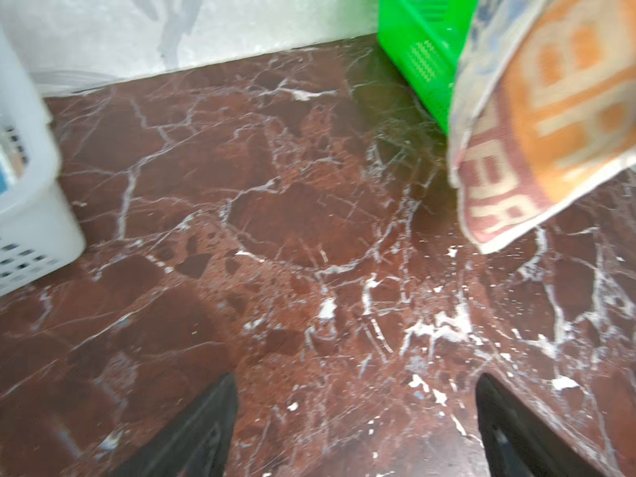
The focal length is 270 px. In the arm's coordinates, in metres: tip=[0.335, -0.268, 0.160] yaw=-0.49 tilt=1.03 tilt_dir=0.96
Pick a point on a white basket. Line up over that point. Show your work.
White basket: pixel (49, 237)
Going straight down, the gripper lands at: (321, 405)
Offset right in the image ≈ -0.206 m
Offset up in the image ≈ 0.099 m
Image right, in the arm's axes = (cos(yaw), sin(yaw)) = (cos(-0.49), sin(-0.49)) = (0.882, -0.471)
Image up, in the arm's axes = (-sin(yaw), cos(yaw)) = (0.471, 0.882)
Move = offset right × image right + offset up × image up = -0.206 × (0.882, -0.471) + 0.099 × (0.471, 0.882) = (-0.135, 0.184) m
Goal = tip + move = (0.335, -0.268) + (-0.135, 0.184) = (0.200, -0.084) m
Distance to move = √((-0.135)² + 0.184²) = 0.228 m
Already lined up (within 0.02 m)? 0.228 ≥ 0.02, so no
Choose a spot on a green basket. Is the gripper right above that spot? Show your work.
Green basket: pixel (423, 27)
Going straight down, the gripper lands at: (321, 405)
Offset right in the image ≈ 0.099 m
Offset up in the image ≈ 0.385 m
Image right, in the arm's axes = (cos(yaw), sin(yaw)) = (cos(-0.49), sin(-0.49)) = (0.882, -0.471)
Image up, in the arm's axes = (-sin(yaw), cos(yaw)) = (0.471, 0.882)
Move = offset right × image right + offset up × image up = 0.099 × (0.882, -0.471) + 0.385 × (0.471, 0.882) = (0.269, 0.293) m
Goal = tip + move = (0.335, -0.268) + (0.269, 0.293) = (0.604, 0.025) m
Distance to move = √(0.269² + 0.293²) = 0.398 m
Lined up (within 0.02 m)? 0.398 ≥ 0.02, so no
